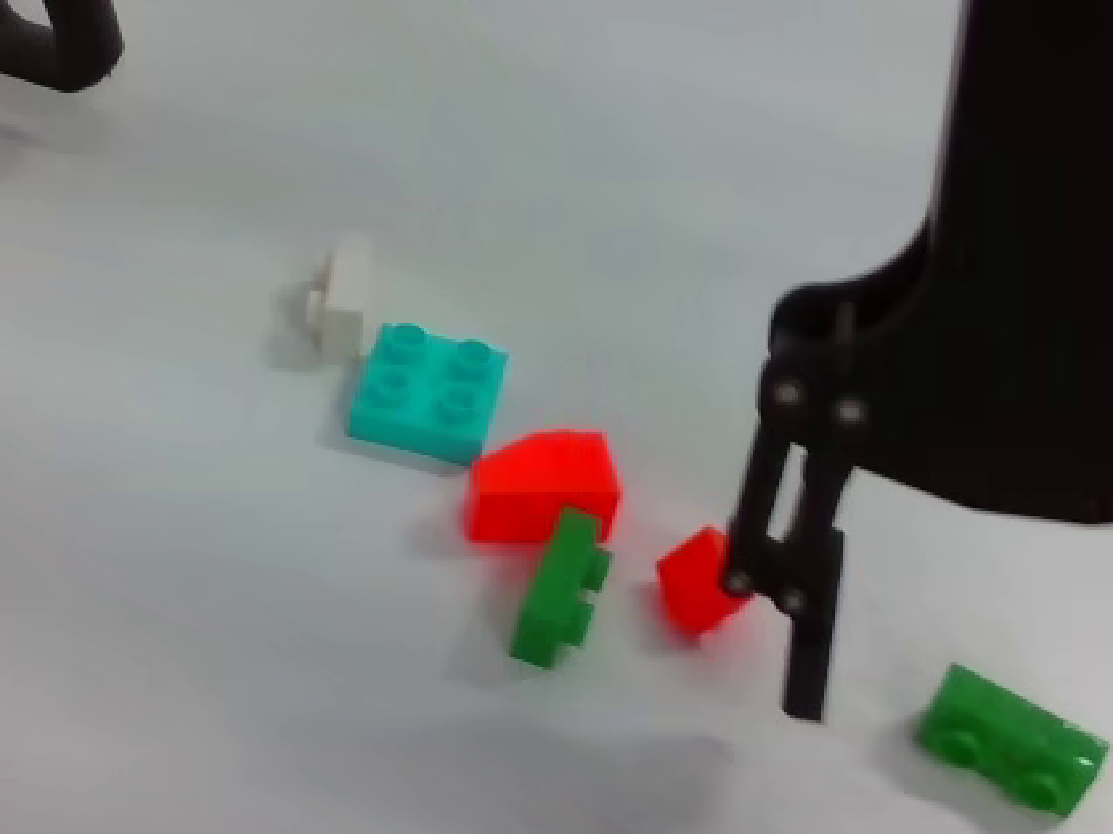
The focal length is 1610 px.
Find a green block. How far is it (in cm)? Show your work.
Position in the image: (1010, 737)
Edge pixels: (989, 783), (1030, 703)
Size in pixels = √((1030 − 989)² + (783 − 703)²) = 90 px
Actual size ≈ 1.7 cm
Depth = focal length × actual size ÷ size in pixels = 1610 × 1.7 ÷ 90 = 30.4 cm
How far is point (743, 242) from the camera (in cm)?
43.1
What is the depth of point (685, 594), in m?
0.33
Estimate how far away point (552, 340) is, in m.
0.39
